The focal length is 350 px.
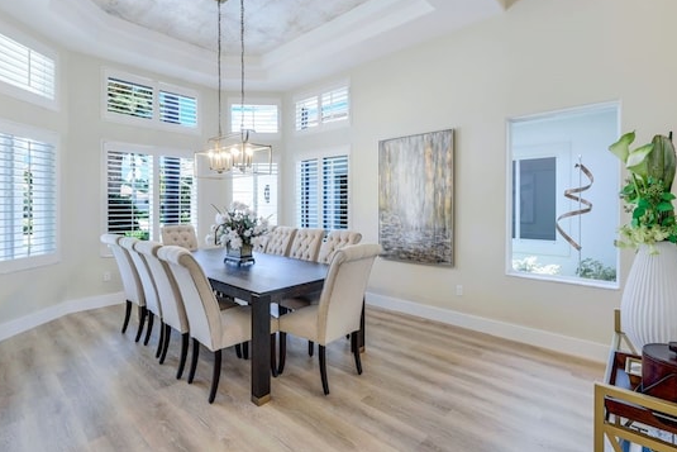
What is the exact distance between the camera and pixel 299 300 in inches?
140

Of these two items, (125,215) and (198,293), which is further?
(125,215)

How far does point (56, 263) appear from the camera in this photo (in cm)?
464

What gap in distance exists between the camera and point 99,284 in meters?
5.12

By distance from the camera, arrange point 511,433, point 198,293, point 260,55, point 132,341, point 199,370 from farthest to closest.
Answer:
point 260,55
point 132,341
point 199,370
point 198,293
point 511,433

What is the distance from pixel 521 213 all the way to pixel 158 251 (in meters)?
4.10

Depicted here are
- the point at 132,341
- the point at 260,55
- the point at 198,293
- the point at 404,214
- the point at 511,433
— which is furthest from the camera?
the point at 260,55

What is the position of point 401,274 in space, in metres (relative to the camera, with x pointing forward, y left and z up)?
(4.60, -0.85, -0.63)

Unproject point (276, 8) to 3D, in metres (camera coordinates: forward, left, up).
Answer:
(4.21, 0.75, 2.67)

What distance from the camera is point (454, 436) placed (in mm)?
2157

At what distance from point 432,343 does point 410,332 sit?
0.36 metres

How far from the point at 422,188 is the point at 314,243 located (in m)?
1.49

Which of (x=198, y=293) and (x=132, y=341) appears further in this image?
(x=132, y=341)

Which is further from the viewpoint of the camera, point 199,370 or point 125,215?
point 125,215

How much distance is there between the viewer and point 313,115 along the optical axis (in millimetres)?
5787

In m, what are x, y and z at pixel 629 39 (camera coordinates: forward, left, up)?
(2.78, -2.51, 1.60)

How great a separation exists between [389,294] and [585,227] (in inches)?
104

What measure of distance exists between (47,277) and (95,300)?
2.29ft

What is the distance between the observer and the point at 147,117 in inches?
215

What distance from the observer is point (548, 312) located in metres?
3.35

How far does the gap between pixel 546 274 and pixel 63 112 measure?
20.1 feet

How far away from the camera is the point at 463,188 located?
3.94 meters

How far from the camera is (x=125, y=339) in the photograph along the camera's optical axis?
384cm
